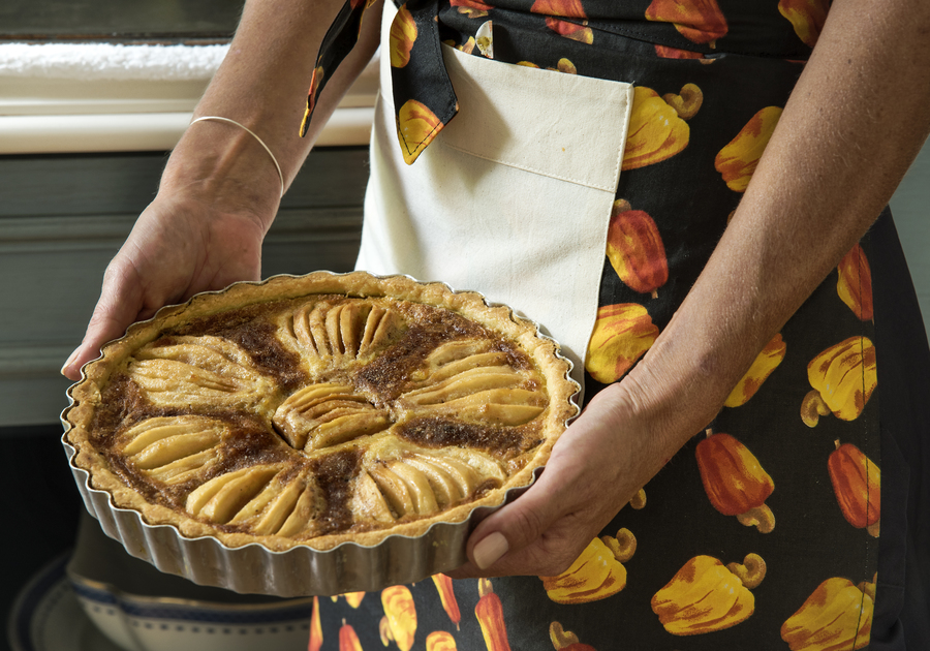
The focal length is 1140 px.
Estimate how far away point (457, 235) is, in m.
0.67
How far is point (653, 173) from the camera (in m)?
0.58
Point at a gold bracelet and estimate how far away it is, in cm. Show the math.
Location: (253, 135)
Edges: (204, 116), (283, 173)
Size in the image = sqrt((283 - 204)^2 + (173 - 116)^2) = 97 px
Actual size ≈ 6.3 cm
Depth = focal length * actual size / size in the image = 1140 * 6.3 / 97 = 74.0 cm
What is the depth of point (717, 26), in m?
0.56
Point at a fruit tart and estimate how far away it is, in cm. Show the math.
Location: (315, 421)
Edges: (67, 445), (576, 392)
Size in the image = sqrt((576 - 67)^2 + (445 - 392)^2) = 512 px
Actual size ≈ 27.0 cm
Depth = focal length * actual size / size in the image = 1140 * 27.0 / 512 = 60.1 cm
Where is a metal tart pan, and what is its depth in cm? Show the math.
Location: (297, 559)
Edges: (106, 534), (520, 493)
Size in the image = sqrt((520 - 106)^2 + (534 - 493)^2) = 416 px
Actual size ≈ 19.3 cm
Depth = focal length * actual size / size in the image = 1140 * 19.3 / 416 = 52.9 cm
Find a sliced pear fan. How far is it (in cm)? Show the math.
Location: (199, 374)
Edges: (129, 366), (274, 384)
Size in the image = sqrt((274 - 129)^2 + (384 - 366)^2) = 146 px
Actual size ≈ 8.0 cm
Depth = focal length * actual size / size in the image = 1140 * 8.0 / 146 = 62.5 cm
